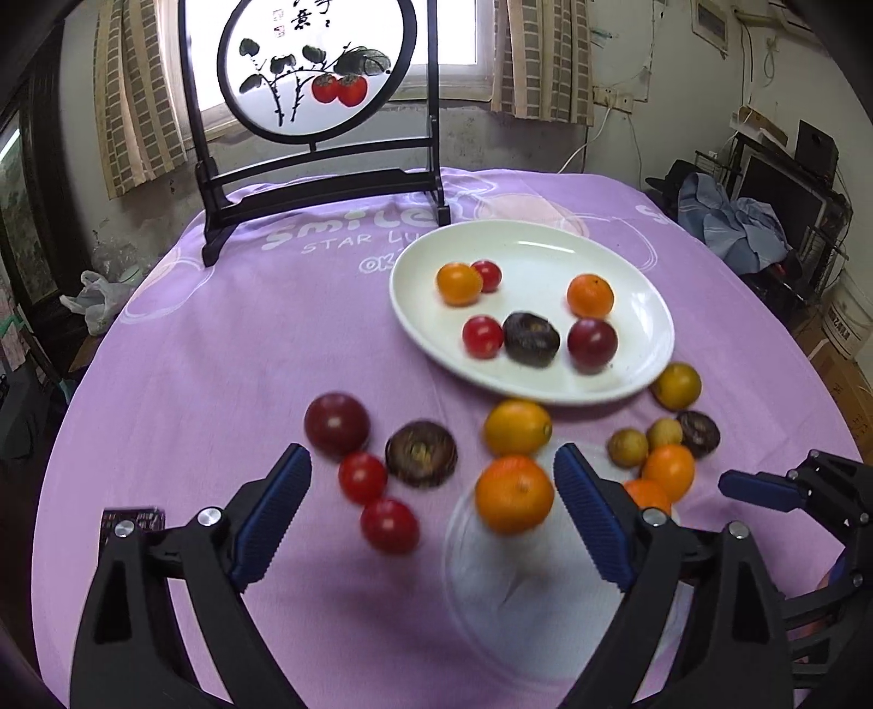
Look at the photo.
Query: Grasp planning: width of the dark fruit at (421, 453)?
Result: 4.2 cm or so.
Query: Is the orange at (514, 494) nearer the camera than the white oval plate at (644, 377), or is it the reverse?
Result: That's the orange.
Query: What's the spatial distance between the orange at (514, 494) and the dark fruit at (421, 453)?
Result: Looks like 5.8 cm.
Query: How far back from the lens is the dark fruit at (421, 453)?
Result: That's 18.6 cm.
